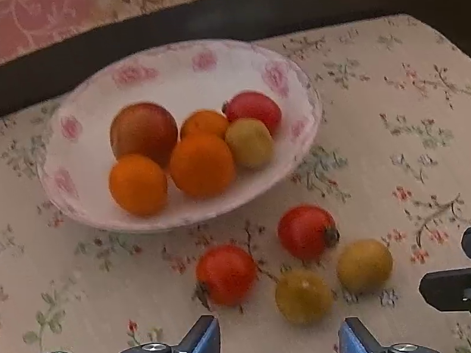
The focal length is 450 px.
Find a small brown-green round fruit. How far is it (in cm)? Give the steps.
Pixel: (364, 264)
Endpoints: (337, 272), (392, 258)
Span in pixels = √((392 − 337)² + (272 − 258)²) = 57 px
Physical span ≈ 2.7 cm
Depth = focal length × physical span ÷ span in pixels = 450 × 2.7 ÷ 57 = 21.3 cm
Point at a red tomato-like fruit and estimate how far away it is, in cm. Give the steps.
Pixel: (305, 229)
Endpoints: (284, 248), (330, 213)
Span in pixels = √((330 − 284)² + (248 − 213)²) = 58 px
Physical span ≈ 2.8 cm
Depth = focal length × physical span ÷ span in pixels = 450 × 2.8 ÷ 58 = 21.7 cm
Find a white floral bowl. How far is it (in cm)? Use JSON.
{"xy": [182, 76], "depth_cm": 31.8}
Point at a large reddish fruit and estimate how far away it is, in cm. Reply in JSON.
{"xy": [142, 127], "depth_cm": 24.6}
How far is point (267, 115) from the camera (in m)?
0.27
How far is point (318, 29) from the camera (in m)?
0.38
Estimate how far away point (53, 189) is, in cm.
22.9
